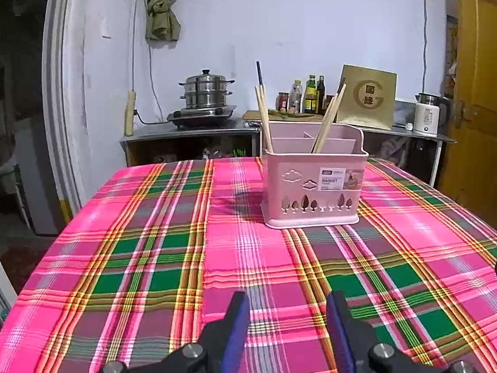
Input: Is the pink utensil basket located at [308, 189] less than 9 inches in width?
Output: yes
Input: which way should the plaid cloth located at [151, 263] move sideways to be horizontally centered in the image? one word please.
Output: right
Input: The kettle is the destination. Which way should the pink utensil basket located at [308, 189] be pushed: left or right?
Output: right
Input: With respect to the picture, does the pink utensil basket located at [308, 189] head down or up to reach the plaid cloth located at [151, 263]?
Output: down
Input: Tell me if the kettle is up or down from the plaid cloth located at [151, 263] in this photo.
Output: up
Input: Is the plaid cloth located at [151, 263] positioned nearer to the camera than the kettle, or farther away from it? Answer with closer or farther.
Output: closer
